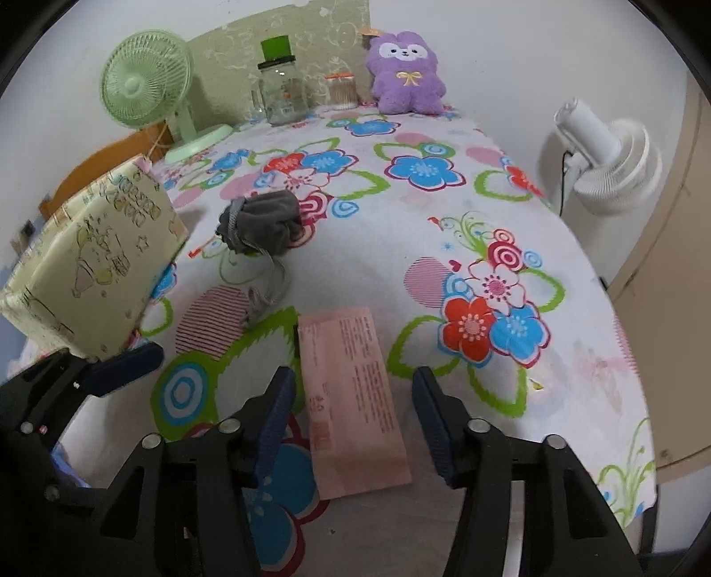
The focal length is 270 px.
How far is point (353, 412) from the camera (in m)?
0.12
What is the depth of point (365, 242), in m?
0.19
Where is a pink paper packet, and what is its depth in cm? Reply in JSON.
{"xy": [350, 399], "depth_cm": 12.0}
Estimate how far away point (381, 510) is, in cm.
9.1
